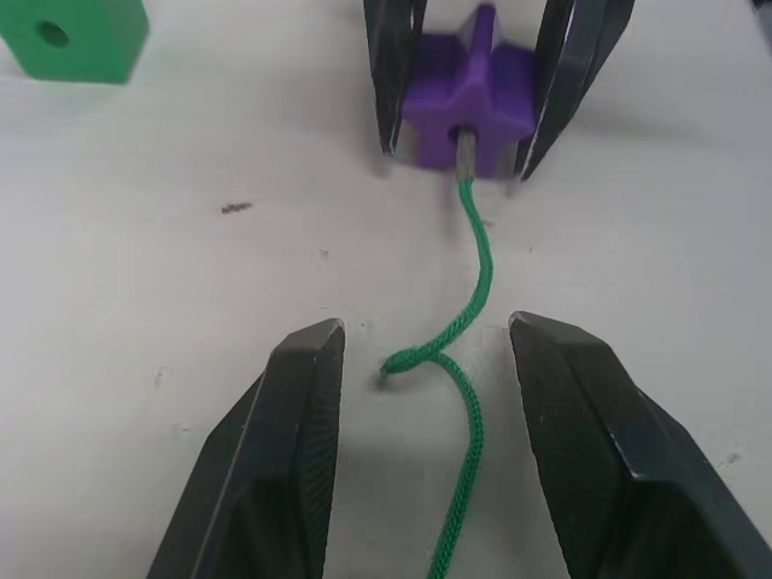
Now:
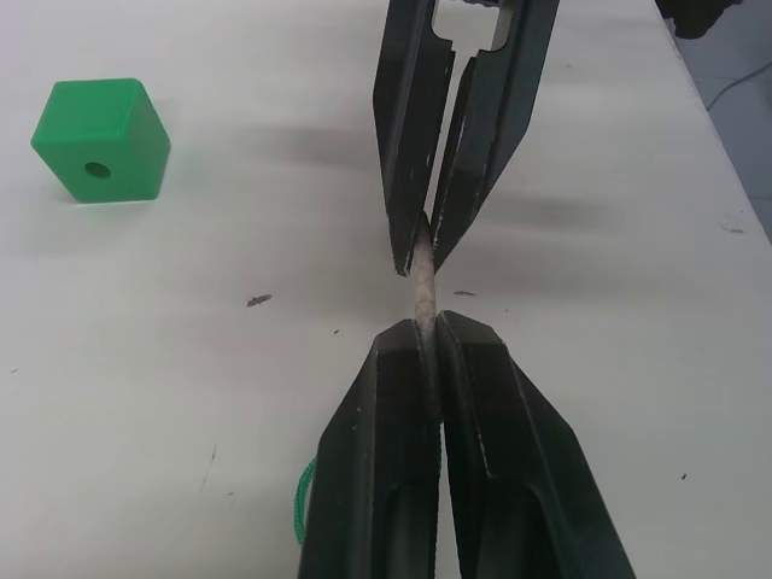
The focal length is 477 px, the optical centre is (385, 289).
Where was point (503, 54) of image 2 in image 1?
moved
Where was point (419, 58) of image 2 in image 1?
moved
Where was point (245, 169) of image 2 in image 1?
[236, 62]
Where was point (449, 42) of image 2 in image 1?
moved
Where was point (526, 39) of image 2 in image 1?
moved
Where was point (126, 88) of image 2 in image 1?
out of view
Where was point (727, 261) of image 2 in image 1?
out of view
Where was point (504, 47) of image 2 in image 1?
moved
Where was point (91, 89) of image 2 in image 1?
out of view
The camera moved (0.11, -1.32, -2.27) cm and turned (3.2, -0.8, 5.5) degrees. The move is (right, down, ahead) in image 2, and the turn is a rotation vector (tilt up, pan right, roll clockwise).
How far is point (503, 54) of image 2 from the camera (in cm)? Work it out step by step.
In image 1: it moved, so can't triangulate
Depth ≈ 10.2 cm
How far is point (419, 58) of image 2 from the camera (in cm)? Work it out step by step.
In image 1: it moved, so can't triangulate
Depth ≈ 9.9 cm
